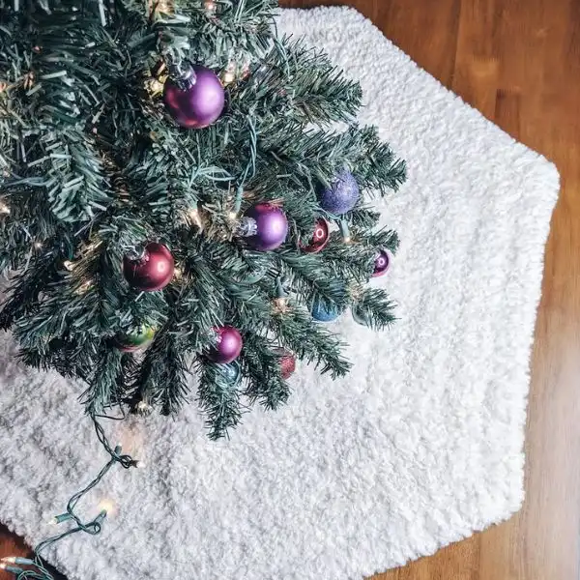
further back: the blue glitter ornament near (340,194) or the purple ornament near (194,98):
The blue glitter ornament.
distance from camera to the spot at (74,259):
4.0 ft.
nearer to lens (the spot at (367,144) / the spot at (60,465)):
The spot at (367,144).
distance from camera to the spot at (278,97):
4.0 ft.
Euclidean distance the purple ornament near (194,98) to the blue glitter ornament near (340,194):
1.0 ft.
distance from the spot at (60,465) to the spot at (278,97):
2.7 ft.
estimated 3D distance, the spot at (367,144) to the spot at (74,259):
1.4 ft.
